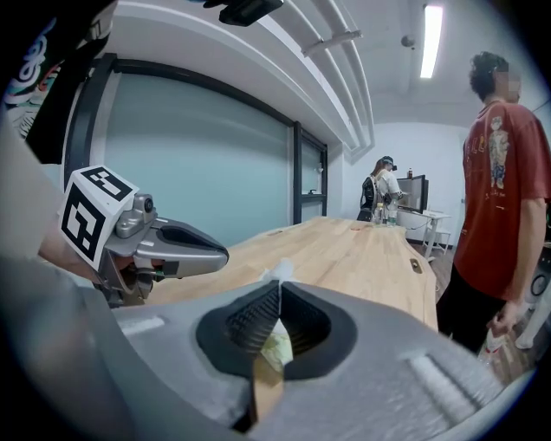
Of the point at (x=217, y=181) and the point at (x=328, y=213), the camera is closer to the point at (x=217, y=181).
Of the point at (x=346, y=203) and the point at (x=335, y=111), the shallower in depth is the point at (x=335, y=111).
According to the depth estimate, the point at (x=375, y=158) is 7.3 feet from the camera.
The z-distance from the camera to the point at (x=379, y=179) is 4.3 feet.
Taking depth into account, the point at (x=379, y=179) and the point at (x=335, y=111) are 3.3 feet apart.
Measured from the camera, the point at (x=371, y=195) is 4.6 feet away.
